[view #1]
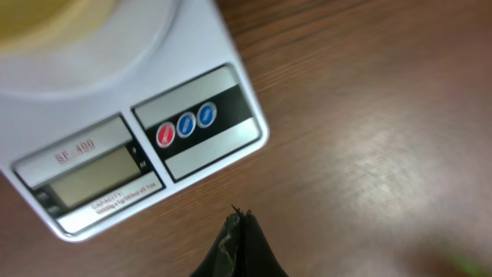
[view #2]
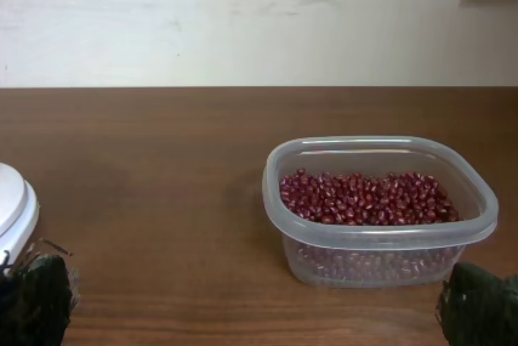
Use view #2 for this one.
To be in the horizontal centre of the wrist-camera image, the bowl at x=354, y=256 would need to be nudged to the left.
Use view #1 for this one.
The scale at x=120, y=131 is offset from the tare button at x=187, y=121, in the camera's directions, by 4 cm to the left, 1 cm down and 1 cm back.
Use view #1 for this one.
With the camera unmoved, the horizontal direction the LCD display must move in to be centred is right.
